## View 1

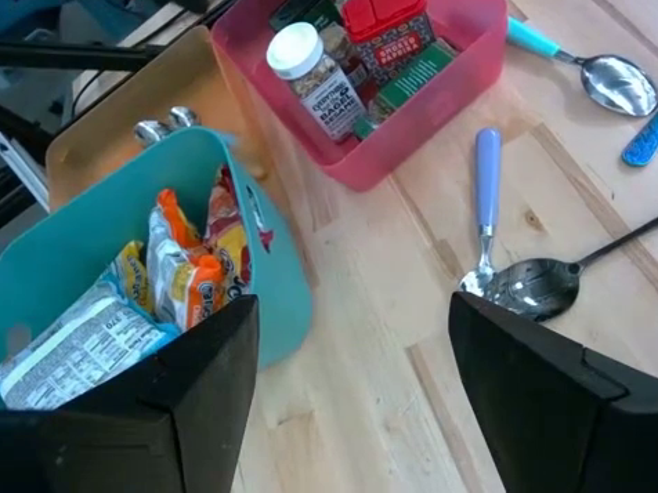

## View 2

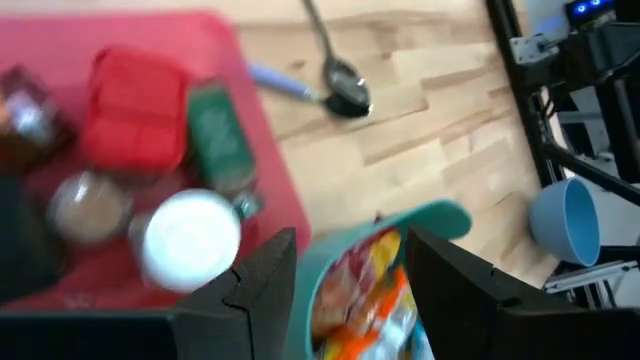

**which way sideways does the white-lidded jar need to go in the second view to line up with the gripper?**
Right.

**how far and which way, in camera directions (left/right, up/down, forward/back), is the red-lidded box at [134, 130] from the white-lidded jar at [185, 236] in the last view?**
1.4 inches to the left, 2.1 inches up and 0.6 inches forward.

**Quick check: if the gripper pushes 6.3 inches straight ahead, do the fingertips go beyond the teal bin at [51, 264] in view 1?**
No.

